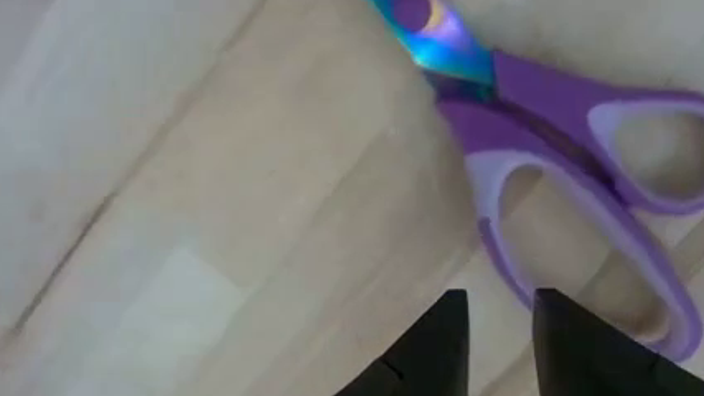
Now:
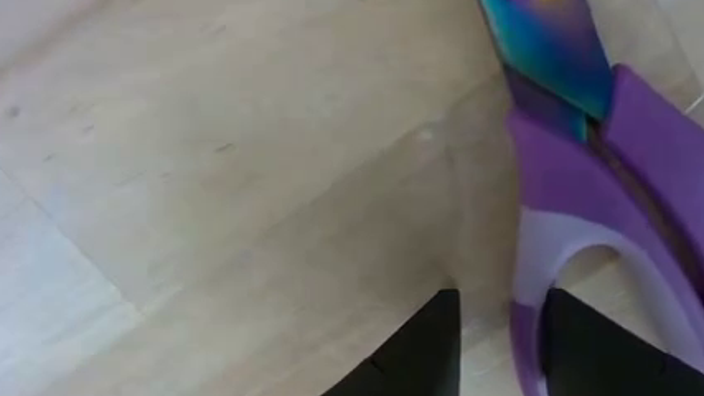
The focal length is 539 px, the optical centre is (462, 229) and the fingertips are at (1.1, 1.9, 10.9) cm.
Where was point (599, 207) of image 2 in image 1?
[509, 140]
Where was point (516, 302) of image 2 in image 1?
[480, 219]
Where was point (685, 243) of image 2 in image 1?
[577, 148]
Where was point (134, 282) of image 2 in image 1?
[239, 273]
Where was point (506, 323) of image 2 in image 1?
[481, 242]
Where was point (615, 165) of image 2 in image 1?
[513, 112]
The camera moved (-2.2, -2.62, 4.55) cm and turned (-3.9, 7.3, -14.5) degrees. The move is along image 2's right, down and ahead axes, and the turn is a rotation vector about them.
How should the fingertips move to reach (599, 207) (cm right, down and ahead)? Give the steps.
Match in image 1: (509, 140)
Lens distortion: small
Corrected for the turn = (509, 140) rotated by (3.9, -7.3, 14.5) degrees = (467, 109)
Shift in x = 467 − 599 = -132 px
Pixels from centre = 467 − 462 = 5 px
Depth = (focal length × move right − pixels from centre × move ahead) ÷ shift = (539 × (-2.2) − 5 × 4.55) ÷ (-132) = (-1185.8 − 22.75) ÷ (-132) = -1208.55 ÷ (-132) = 9.2 cm
Right of the camera = (x − centre x) × depth ÷ focal length = (599 − 462) × 9.2 ÷ 539 = 2.3 cm
Down from the camera = (y − centre y) × depth ÷ focal length = (207 − 229) × 9.2 ÷ 539 = -0.4 cm
From the fingertips = (right, down, depth) − fingertips = (2.3, -0.4, 9.2) − (1.1, 1.9, 10.9) = (1.2, -2.3, -1.7) cm
Between the fingers? no
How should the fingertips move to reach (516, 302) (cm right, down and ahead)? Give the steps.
Match in image 1: (480, 219)
Lens distortion: small
Corrected for the turn = (480, 219) rotated by (3.9, -7.3, 14.5) degrees = (418, 179)
Shift in y = 179 − 302 = -123 px
Pixels from centre = 179 − 229 = -50 px
Depth = (focal length × move down − pixels from centre × move ahead) ÷ shift = (539 × (-2.62) − (-50) × 4.55) ÷ (-123) = (-1412.18 − (-227.5)) ÷ (-123) = -1184.68 ÷ (-123) = 9.6 cm
Right of the camera = (x − centre x) × depth ÷ focal length = (516 − 462) × 9.6 ÷ 539 = 1.0 cm
Down from the camera = (y − centre y) × depth ÷ focal length = (302 − 229) × 9.6 ÷ 539 = 1.3 cm
From the fingertips = (right, down, depth) − fingertips = (1.0, 1.3, 9.6) − (1.1, 1.9, 10.9) = (-0.1, -0.6, -1.3) cm
Between the fingers? yes
